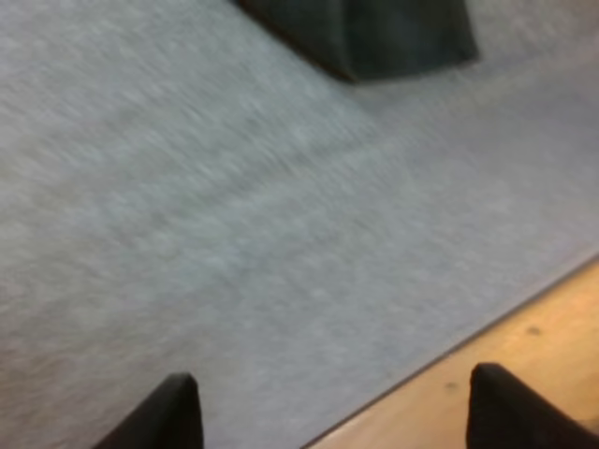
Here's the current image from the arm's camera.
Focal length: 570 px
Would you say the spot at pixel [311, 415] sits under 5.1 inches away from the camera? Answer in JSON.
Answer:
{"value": false}
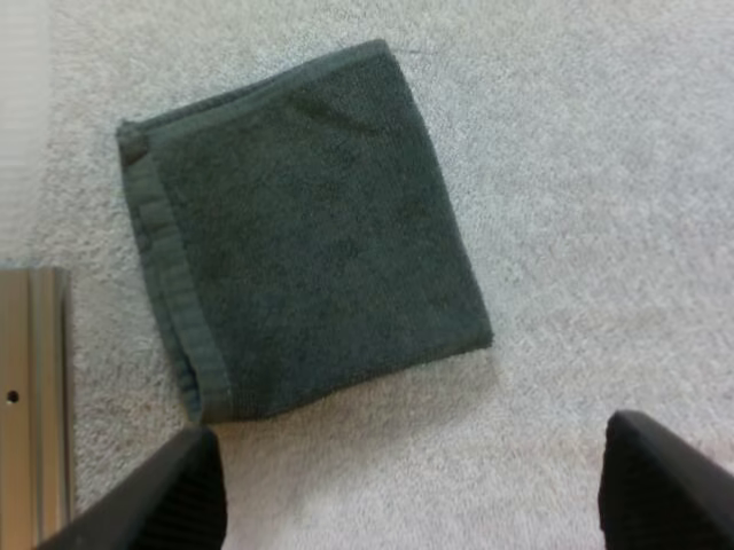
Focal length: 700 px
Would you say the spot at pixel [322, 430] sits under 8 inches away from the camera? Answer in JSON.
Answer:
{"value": false}
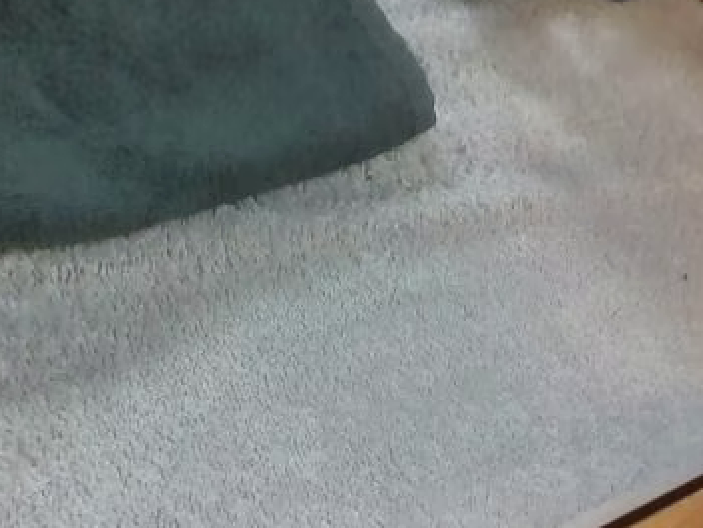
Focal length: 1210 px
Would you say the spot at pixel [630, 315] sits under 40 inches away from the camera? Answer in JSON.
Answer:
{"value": true}
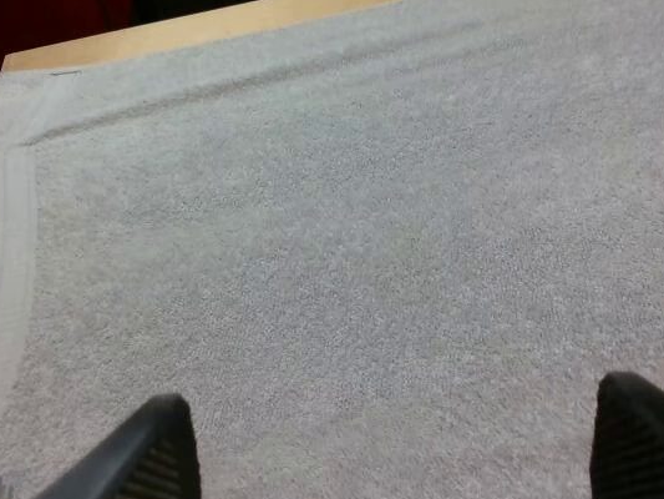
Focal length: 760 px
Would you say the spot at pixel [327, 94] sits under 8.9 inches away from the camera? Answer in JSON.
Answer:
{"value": false}
